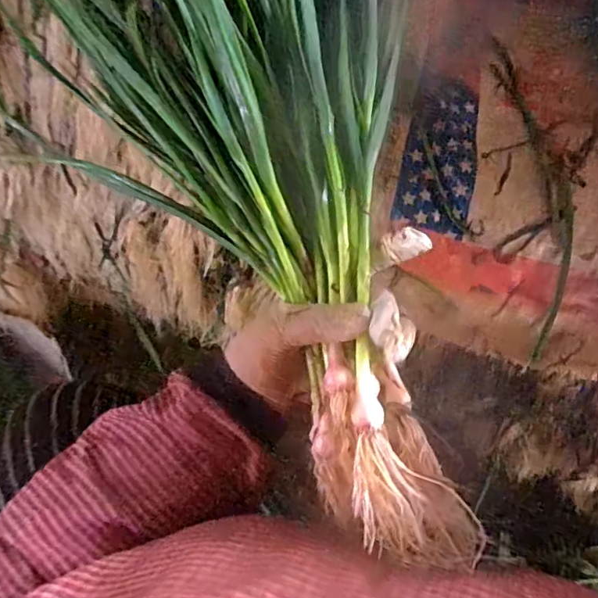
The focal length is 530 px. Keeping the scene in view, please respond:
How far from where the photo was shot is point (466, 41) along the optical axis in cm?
50.9

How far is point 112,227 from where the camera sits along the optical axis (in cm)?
66.3

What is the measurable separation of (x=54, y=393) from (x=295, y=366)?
2.343 feet

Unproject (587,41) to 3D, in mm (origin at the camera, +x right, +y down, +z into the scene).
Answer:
(313, -281, 528)

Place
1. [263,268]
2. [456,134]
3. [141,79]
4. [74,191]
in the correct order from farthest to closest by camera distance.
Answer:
[74,191] → [456,134] → [141,79] → [263,268]

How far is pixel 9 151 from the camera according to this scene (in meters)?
0.59

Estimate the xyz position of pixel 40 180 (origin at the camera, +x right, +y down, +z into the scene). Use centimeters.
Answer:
(-30.5, -14.4, 64.2)

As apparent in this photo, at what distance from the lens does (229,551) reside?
0.29 meters

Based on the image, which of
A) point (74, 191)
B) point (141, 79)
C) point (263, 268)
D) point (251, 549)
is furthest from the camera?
point (74, 191)

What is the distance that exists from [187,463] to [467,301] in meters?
0.28

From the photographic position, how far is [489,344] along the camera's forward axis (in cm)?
47.5

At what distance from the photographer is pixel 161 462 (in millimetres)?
341

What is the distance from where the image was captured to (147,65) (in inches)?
15.01

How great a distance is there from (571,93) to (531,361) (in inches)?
10.84

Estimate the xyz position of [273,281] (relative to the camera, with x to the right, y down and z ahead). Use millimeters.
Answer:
(-15, -13, 340)

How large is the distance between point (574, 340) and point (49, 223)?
0.65 meters

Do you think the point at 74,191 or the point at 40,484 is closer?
the point at 40,484

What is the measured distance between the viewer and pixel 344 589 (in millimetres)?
256

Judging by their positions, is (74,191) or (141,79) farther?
(74,191)

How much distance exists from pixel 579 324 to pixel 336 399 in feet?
0.92

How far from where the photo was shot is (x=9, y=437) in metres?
0.91

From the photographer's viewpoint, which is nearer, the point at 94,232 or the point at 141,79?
the point at 141,79

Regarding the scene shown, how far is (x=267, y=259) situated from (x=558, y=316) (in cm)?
28.6
